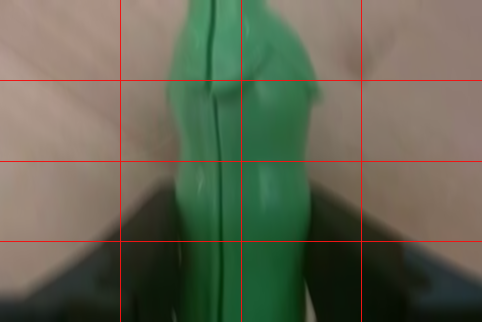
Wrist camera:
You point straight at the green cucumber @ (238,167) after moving 3 millimetres left and 16 millimetres up.
